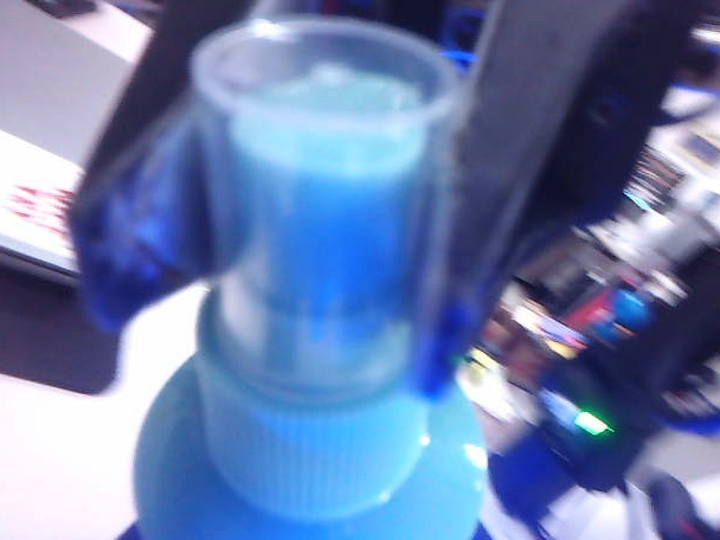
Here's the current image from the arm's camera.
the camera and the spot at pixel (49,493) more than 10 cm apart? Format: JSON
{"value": true}
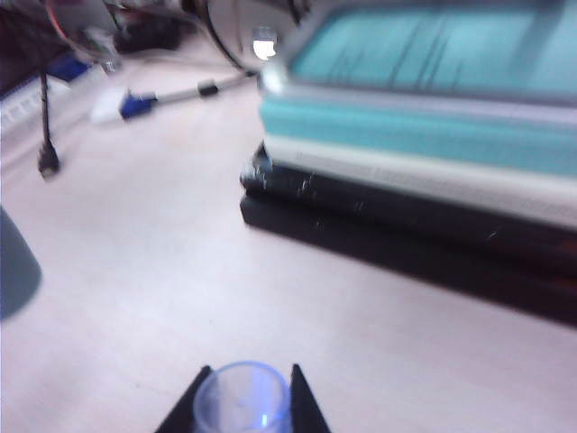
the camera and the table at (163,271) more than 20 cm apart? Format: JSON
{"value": true}
